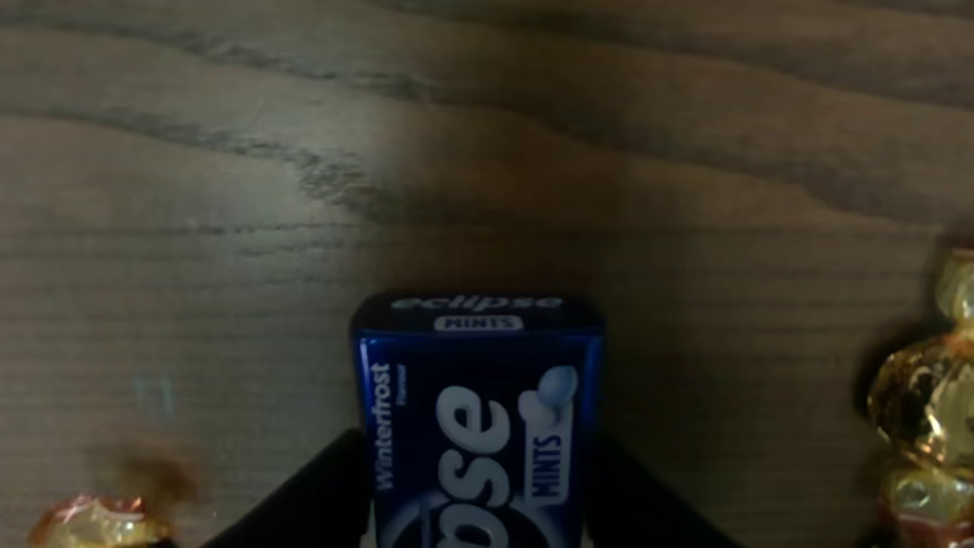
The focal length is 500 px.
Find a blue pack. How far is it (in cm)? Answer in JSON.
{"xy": [478, 363], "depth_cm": 7.3}
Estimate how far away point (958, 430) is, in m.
0.091
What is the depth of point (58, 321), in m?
0.094
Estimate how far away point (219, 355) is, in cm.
9.6
